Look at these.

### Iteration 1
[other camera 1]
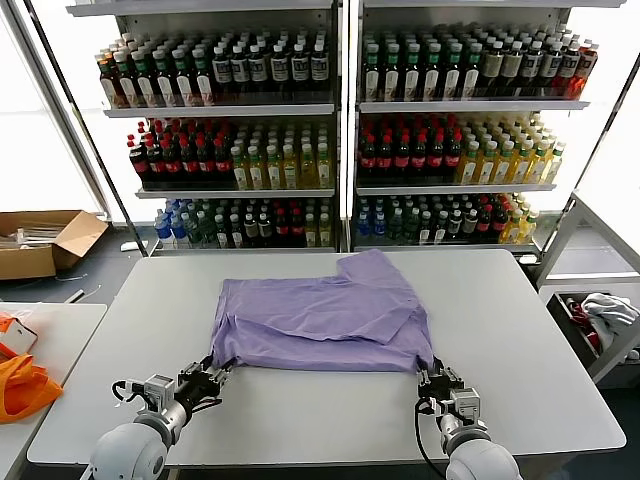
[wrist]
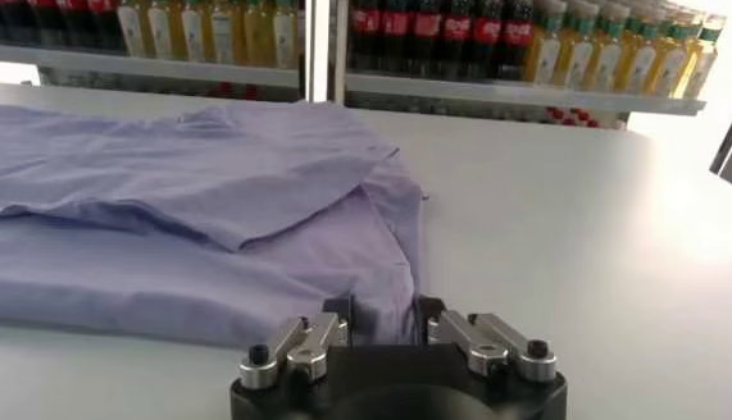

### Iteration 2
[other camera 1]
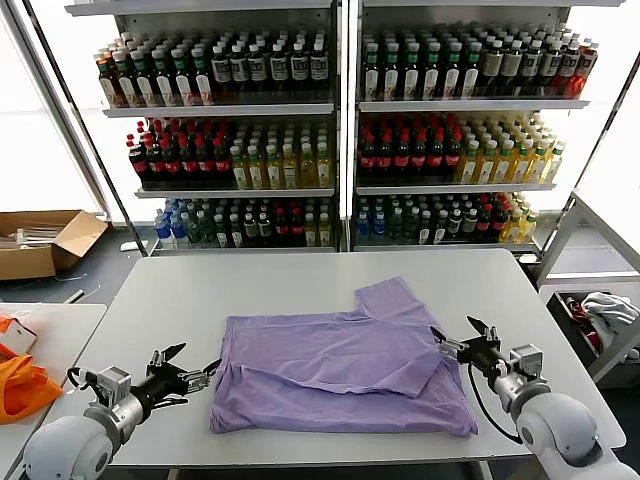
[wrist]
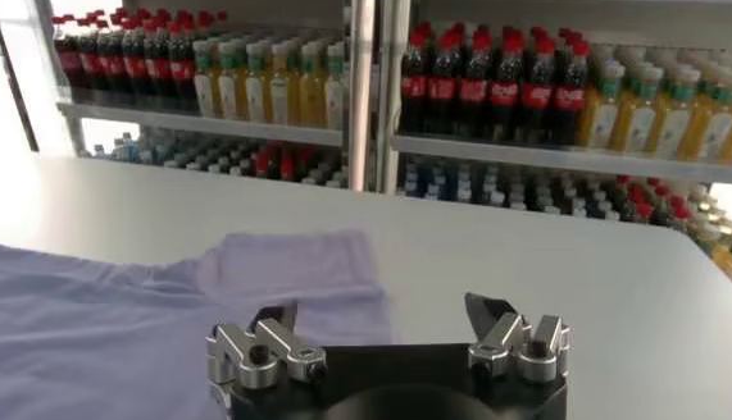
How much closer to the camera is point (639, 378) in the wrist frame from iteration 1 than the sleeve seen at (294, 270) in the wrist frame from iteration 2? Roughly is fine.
19 cm
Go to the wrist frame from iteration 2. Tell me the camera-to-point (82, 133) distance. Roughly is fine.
208 cm
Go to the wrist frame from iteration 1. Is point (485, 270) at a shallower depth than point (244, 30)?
yes
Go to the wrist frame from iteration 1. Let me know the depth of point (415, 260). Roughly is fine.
29 cm
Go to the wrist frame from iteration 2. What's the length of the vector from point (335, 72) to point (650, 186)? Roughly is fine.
86 cm
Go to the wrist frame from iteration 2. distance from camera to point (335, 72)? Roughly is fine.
103 cm
